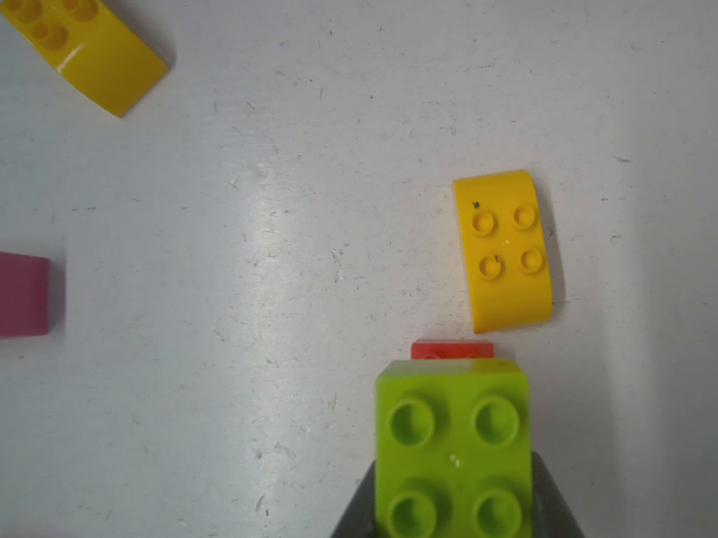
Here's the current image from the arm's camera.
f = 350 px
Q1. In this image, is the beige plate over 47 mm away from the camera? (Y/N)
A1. The camera can't see the beige plate from here.

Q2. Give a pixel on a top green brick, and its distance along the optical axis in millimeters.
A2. column 451, row 420, 70 mm

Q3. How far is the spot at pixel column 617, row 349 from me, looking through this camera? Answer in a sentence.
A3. Along the camera's viewing axis, the spot at pixel column 617, row 349 is 137 mm out.

